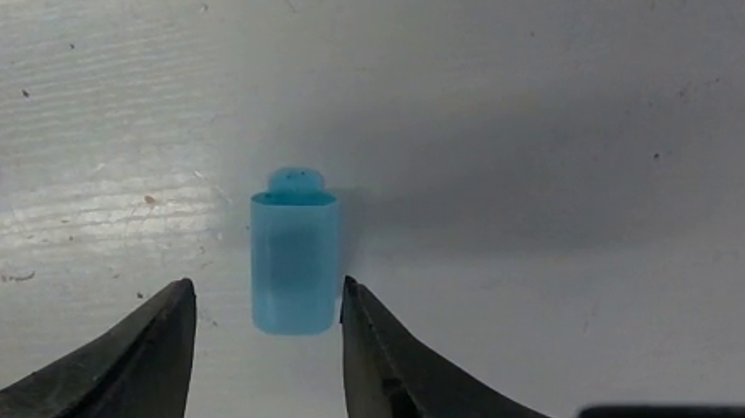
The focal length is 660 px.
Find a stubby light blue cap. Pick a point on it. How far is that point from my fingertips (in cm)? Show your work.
Where the fingertips would meet: at (265, 300), depth ≈ 14.9 cm
Stubby light blue cap: at (296, 254), depth ≈ 17.6 cm
Forward = object depth - fingertip depth = 17.6 - 14.9 = 2.7 cm
Right of the fingertips ≈ 0.7 cm
Down from the fingertips ≈ -0.9 cm
Straight-line distance = √(forward² + right² + down²) = √(2.7² + 0.7² + (-0.9)²) = 2.9 cm
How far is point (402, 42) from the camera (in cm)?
17.1
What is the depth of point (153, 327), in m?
0.11
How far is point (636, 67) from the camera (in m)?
0.17
